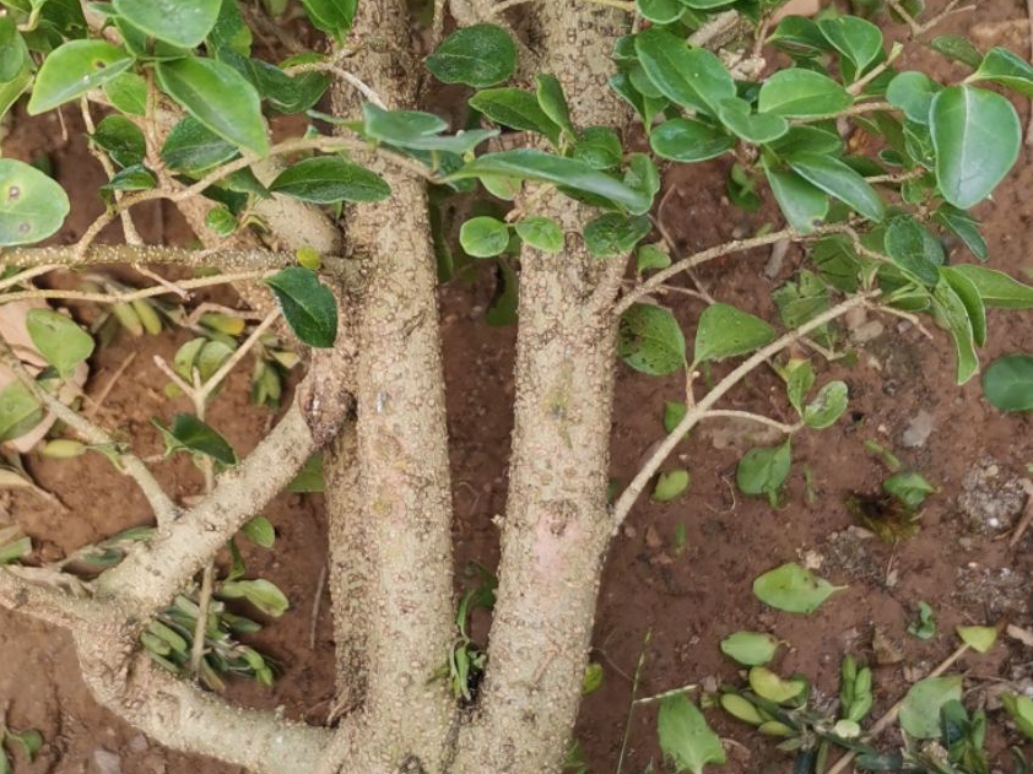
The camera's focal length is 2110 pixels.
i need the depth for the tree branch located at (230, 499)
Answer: 58.7 cm.
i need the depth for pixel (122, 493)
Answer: 75.8 cm.
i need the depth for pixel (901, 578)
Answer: 75.8 cm.
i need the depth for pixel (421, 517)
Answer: 58.4 cm.
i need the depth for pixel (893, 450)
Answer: 77.2 cm.
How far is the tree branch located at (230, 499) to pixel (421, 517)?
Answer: 5.4 cm.
